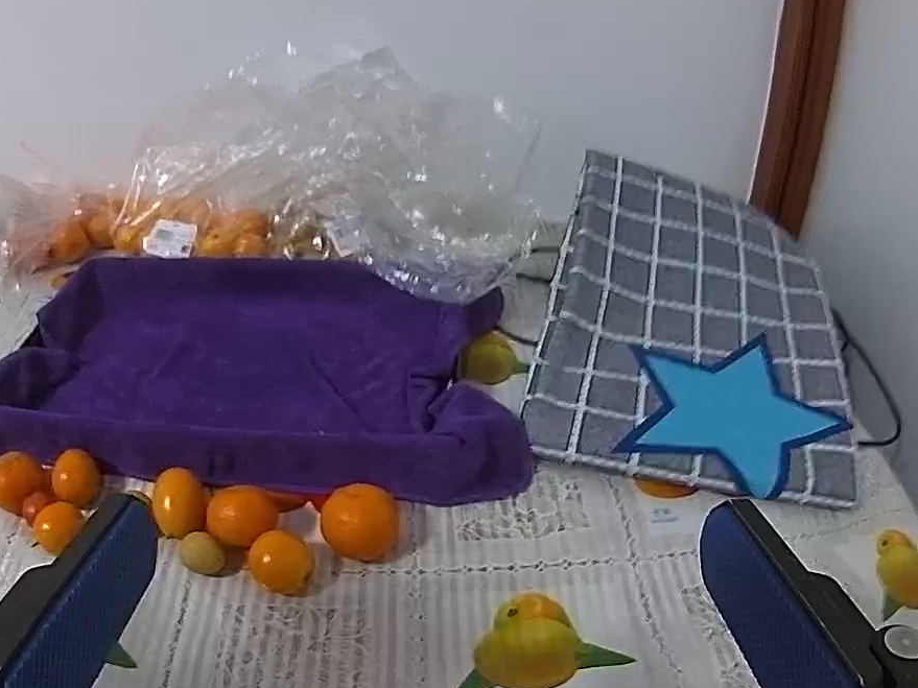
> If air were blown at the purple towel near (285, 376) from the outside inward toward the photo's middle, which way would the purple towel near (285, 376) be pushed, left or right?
right
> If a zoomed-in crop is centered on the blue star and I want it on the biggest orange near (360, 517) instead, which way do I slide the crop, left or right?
left
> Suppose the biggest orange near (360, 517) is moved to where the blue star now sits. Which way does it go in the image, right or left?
right
